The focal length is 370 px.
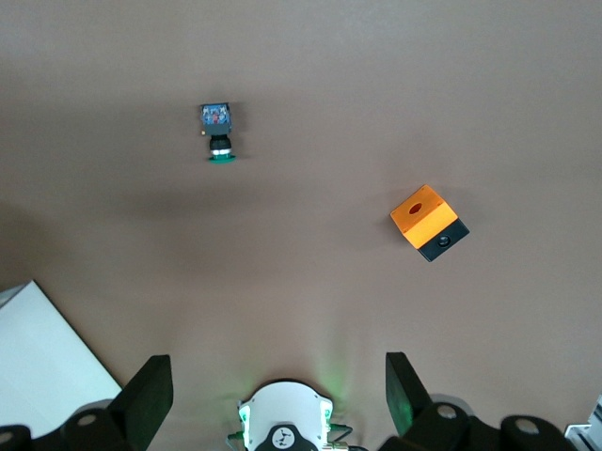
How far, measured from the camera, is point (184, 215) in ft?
1.824

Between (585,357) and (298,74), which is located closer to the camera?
(298,74)

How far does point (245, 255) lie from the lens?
59.1 centimetres

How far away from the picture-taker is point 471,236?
1.959ft

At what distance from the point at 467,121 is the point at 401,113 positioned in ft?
0.324

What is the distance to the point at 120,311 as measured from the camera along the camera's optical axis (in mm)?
625

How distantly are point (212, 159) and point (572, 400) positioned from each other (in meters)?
0.900

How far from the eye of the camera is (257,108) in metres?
0.494

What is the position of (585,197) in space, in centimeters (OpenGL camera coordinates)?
(45.1, 4.7, -57.5)

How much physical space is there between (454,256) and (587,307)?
30.0 cm

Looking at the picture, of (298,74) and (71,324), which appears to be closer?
(298,74)

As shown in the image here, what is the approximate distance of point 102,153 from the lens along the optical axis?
0.510 metres

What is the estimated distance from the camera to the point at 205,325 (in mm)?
649

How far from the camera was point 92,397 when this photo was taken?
2.029ft

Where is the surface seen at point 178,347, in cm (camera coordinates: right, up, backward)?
(-23.0, -22.2, -66.7)

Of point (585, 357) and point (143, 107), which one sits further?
point (585, 357)

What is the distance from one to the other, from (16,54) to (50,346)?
42.6 centimetres

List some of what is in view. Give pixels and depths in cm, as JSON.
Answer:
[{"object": "green button", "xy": [217, 131], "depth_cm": 47.7}, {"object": "orange block", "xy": [427, 222], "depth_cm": 49.9}, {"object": "white cabinet", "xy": [42, 356], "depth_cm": 55.3}]
